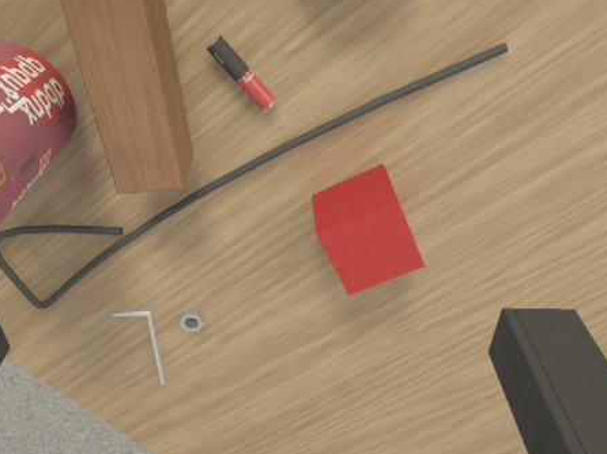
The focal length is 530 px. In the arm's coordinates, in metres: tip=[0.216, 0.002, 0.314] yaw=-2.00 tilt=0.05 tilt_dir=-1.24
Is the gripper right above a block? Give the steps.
Block: at (128, 68)
Where the gripper would land: (264, 61)
Offset right in the picture ≈ -0.061 m
Offset up in the picture ≈ 0.009 m
Picture right, in the arm's axes = (cos(yaw), sin(yaw)) = (cos(-2.00), sin(-2.00)) = (-0.416, -0.909)
Picture up, in the arm's axes = (-sin(yaw), cos(yaw)) = (0.909, -0.416)
Move = offset right × picture right + offset up × picture up = -0.061 × (-0.416, -0.909) + 0.009 × (0.909, -0.416) = (0.034, 0.052) m
Goal = tip + move = (0.216, 0.002) + (0.034, 0.052) = (0.250, 0.054) m
Length of the move = √(0.034² + 0.052²) = 0.062 m
Lined up (within 0.02 m)? 0.062 ≥ 0.02, so no
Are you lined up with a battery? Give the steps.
Battery: at (241, 72)
Where the gripper would land: (264, 61)
Offset right in the picture ≈ -0.012 m
Offset up in the picture ≈ -0.003 m
Picture right, in the arm's axes = (cos(yaw), sin(yaw)) = (cos(-2.00), sin(-2.00)) = (-0.416, -0.909)
Picture up, in the arm's axes = (-sin(yaw), cos(yaw)) = (0.909, -0.416)
Move = offset right × picture right + offset up × picture up = -0.012 × (-0.416, -0.909) + (-0.003) × (0.909, -0.416) = (0.002, 0.012) m
Goal = tip + move = (0.216, 0.002) + (0.002, 0.012) = (0.218, 0.014) m
Length of the move = √(0.002² + 0.012²) = 0.012 m
Lined up (within 0.02 m)? 0.012 < 0.02, so yes
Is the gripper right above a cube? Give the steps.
Cube: at (365, 230)
Where the gripper would land: (264, 61)
Offset right in the picture ≈ 0.056 m
Offset up in the picture ≈ -0.080 m
Picture right, in the arm's axes = (cos(yaw), sin(yaw)) = (cos(-2.00), sin(-2.00)) = (-0.416, -0.909)
Picture up, in the arm's axes = (-sin(yaw), cos(yaw)) = (0.909, -0.416)
Move = offset right × picture right + offset up × picture up = 0.056 × (-0.416, -0.909) + (-0.080) × (0.909, -0.416) = (-0.096, -0.018) m
Goal = tip + move = (0.216, 0.002) + (-0.096, -0.018) = (0.120, -0.016) m
Length of the move = √((-0.096)² + (-0.018)²) = 0.098 m
Lined up (within 0.02 m)? 0.098 ≥ 0.02, so no
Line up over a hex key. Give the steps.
Hex key: at (153, 336)
Where the gripper would land: (264, 61)
Offset right in the picture ≈ -0.090 m
Offset up in the picture ≈ -0.200 m
Picture right, in the arm's axes = (cos(yaw), sin(yaw)) = (cos(-2.00), sin(-2.00)) = (-0.416, -0.909)
Picture up, in the arm's axes = (-sin(yaw), cos(yaw)) = (0.909, -0.416)
Move = offset right × picture right + offset up × picture up = -0.090 × (-0.416, -0.909) + (-0.200) × (0.909, -0.416) = (-0.144, 0.165) m
Goal = tip + move = (0.216, 0.002) + (-0.144, 0.165) = (0.072, 0.167) m
Length of the move = √((-0.144)² + 0.165²) = 0.219 m
Already lined up (within 0.02 m)? 0.219 ≥ 0.02, so no
